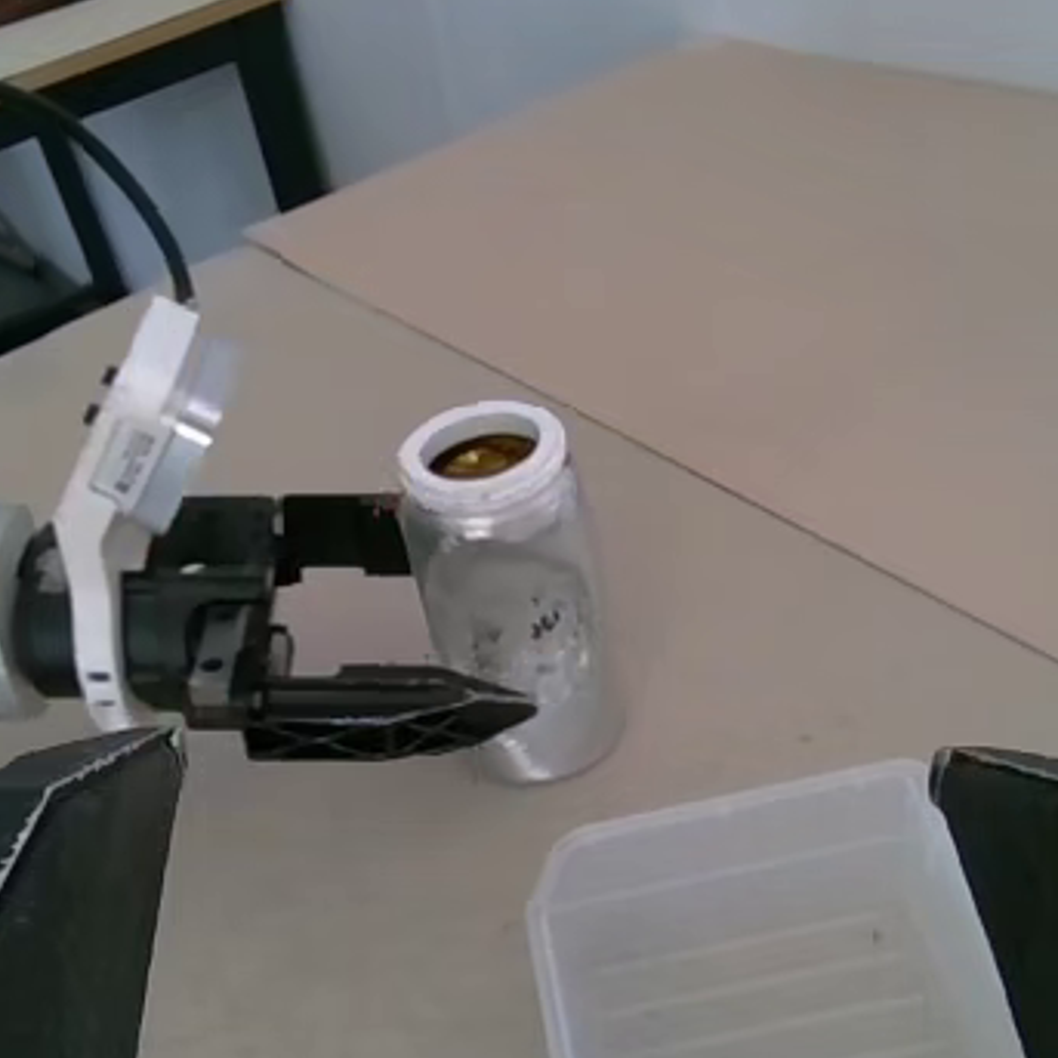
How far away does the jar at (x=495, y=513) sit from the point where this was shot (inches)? 12.9 inches
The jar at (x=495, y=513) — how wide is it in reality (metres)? 0.051 metres
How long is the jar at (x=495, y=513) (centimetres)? 11.5 centimetres
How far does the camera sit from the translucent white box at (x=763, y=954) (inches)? 12.6 inches
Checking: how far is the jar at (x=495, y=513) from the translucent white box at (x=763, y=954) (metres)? 0.137 metres
